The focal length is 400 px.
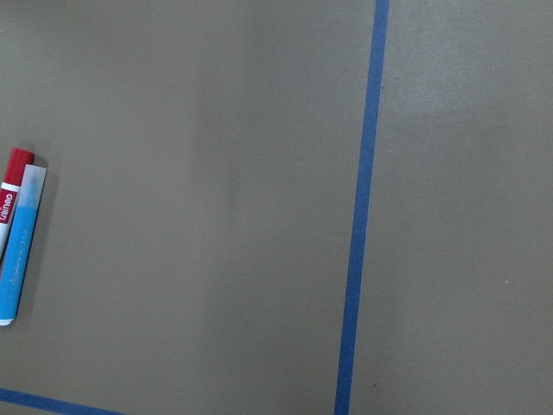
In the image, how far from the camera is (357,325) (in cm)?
28.7

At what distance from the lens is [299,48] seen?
0.315m

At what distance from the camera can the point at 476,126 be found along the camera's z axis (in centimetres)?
28.7

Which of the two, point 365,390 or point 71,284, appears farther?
point 71,284

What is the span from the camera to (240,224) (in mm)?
309

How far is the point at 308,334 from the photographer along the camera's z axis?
11.51 inches

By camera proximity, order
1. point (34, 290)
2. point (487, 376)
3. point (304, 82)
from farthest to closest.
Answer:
point (34, 290)
point (304, 82)
point (487, 376)

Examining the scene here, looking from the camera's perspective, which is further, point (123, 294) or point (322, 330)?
point (123, 294)

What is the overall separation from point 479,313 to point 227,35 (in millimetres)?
285

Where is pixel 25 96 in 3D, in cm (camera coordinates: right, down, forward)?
(-22.4, -9.8, 35.4)

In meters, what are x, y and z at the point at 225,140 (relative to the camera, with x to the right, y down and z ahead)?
(-0.040, -0.052, 0.318)

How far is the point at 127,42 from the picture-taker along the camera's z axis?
1.121 feet

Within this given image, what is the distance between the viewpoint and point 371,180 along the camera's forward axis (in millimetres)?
296

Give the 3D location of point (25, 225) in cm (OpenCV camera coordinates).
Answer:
(-20.8, 1.6, 32.9)

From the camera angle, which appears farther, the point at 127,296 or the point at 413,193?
the point at 127,296

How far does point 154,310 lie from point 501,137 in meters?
0.290

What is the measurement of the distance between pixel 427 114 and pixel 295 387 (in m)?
0.222

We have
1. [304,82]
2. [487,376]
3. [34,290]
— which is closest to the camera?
[487,376]

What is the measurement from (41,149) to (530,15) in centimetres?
40.3

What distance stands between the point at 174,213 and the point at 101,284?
0.083 metres

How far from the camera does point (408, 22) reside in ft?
0.993

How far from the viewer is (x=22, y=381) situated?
0.327 m

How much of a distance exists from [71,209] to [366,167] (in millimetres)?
245
